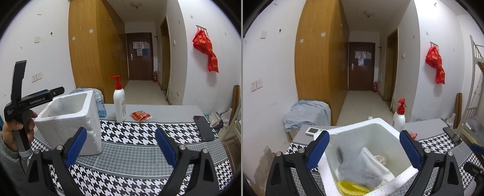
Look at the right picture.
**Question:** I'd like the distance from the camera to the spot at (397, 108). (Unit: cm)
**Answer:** The spot at (397, 108) has a depth from the camera of 192.5 cm.

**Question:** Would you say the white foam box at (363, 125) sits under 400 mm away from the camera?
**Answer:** yes

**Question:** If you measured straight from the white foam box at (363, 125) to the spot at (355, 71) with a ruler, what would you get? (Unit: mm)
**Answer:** The actual distance between the white foam box at (363, 125) and the spot at (355, 71) is close to 3602 mm.

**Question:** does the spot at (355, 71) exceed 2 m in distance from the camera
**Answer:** yes

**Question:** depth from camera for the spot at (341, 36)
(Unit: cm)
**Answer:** The spot at (341, 36) is at a depth of 167.6 cm.

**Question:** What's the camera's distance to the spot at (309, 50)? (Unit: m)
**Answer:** Along the camera's viewing axis, the spot at (309, 50) is 0.968 m out.

